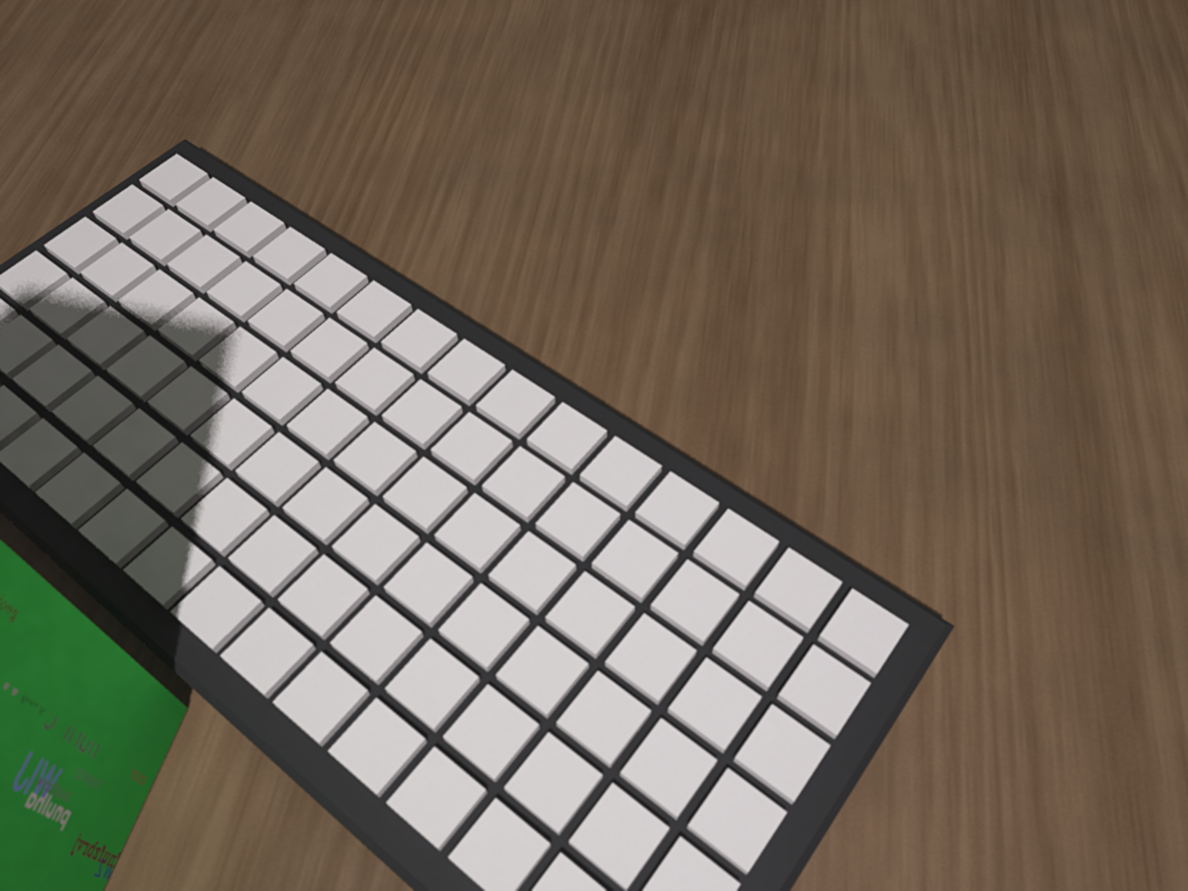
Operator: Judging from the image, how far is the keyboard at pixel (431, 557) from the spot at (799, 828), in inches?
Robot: ~4.4 in.
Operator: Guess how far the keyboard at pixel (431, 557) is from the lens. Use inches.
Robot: ~10.2 in.
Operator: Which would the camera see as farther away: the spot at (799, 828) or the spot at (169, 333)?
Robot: The spot at (169, 333).
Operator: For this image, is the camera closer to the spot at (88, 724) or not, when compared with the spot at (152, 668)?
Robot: Yes.
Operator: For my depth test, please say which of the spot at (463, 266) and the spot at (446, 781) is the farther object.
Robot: The spot at (463, 266).
